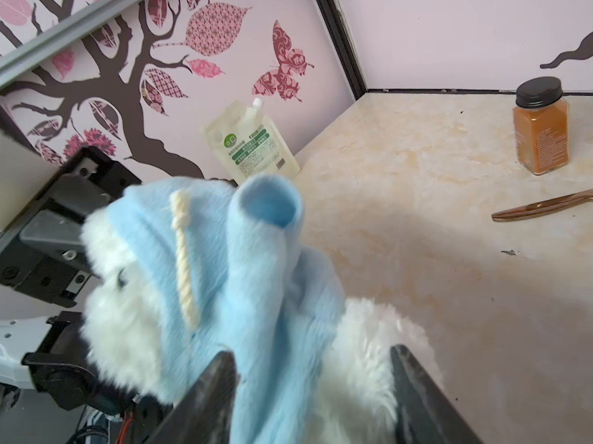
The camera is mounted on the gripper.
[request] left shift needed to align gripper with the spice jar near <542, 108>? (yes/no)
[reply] No
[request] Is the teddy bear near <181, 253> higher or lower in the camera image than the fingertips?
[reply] Higher
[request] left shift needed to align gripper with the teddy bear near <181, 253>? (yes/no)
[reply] Yes
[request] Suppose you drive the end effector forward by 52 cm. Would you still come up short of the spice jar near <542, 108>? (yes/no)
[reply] No
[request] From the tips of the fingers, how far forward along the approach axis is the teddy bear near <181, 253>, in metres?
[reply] 0.041 m
